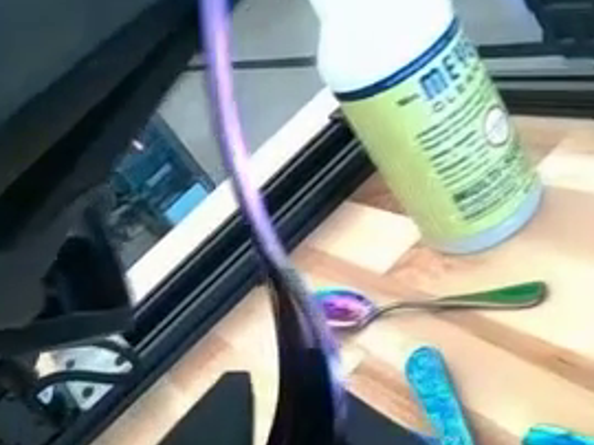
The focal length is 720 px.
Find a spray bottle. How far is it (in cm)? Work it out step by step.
Location: (403, 73)
Edges: (333, 89), (460, 24)
Apparent size = √((460 − 333)² + (89 − 24)²) = 143 px
Actual size ≈ 6.4 cm
Distance = focal length × actual size ÷ apparent size = 720 × 6.4 ÷ 143 = 32.2 cm
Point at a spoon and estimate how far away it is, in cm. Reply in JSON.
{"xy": [350, 309], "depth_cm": 39.6}
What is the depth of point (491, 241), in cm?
36.8
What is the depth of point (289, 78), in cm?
307.2
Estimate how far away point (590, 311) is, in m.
0.30
